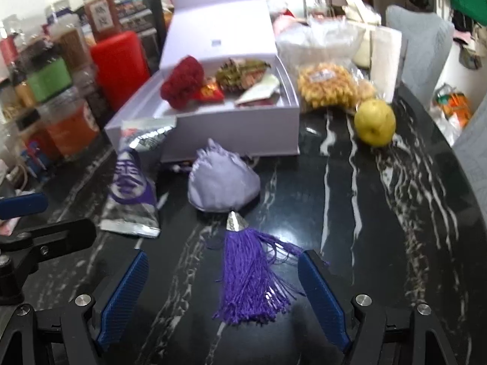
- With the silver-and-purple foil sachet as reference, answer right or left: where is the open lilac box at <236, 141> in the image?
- Right
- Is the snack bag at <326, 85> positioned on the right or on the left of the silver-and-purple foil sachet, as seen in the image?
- Right
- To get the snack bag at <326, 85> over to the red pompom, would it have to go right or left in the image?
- Left
